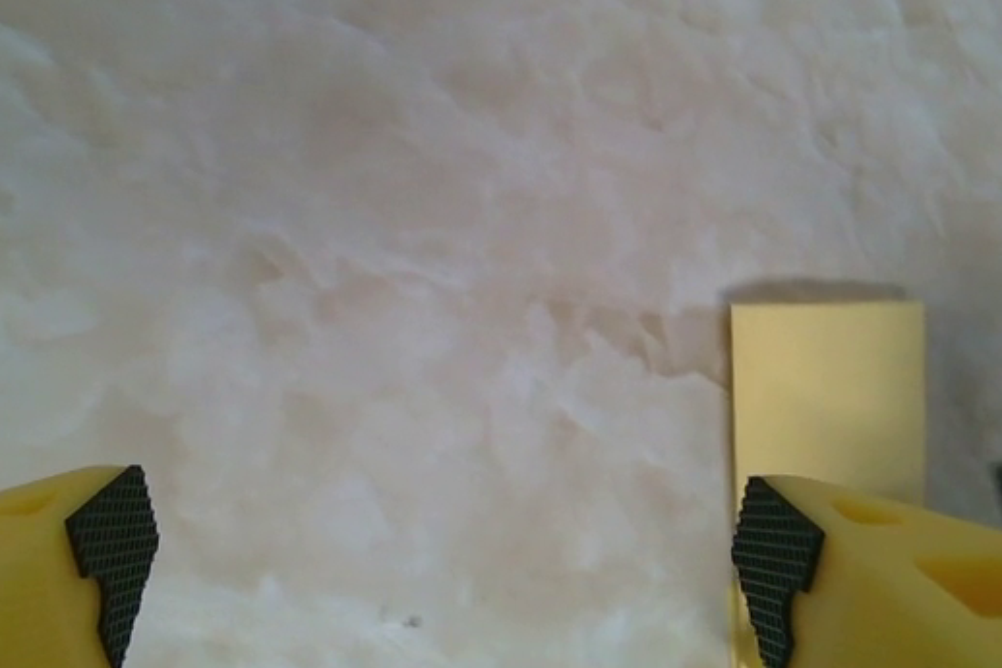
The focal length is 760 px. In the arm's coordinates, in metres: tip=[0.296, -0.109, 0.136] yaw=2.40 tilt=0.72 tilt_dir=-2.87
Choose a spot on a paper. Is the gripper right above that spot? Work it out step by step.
Paper: pixel (825, 384)
Going straight down, the gripper lands at: (251, 415)
Offset right in the picture ≈ 0.201 m
Offset up in the picture ≈ 0.005 m
Picture right, in the arm's axes = (cos(yaw), sin(yaw)) = (cos(2.40), sin(2.40)) = (-0.737, 0.675)
Picture up, in the arm's axes = (-sin(yaw), cos(yaw)) = (-0.675, -0.737)
Move = offset right · picture right + offset up · picture up = 0.201 · (-0.737, 0.675) + 0.005 · (-0.675, -0.737) = (-0.152, 0.132) m
Target = tip + move = (0.296, -0.109) + (-0.152, 0.132) = (0.144, 0.023) m
Length of the move = √((-0.152)² + 0.132²) = 0.201 m
Lined up (within 0.02 m)? 0.201 ≥ 0.02, so no
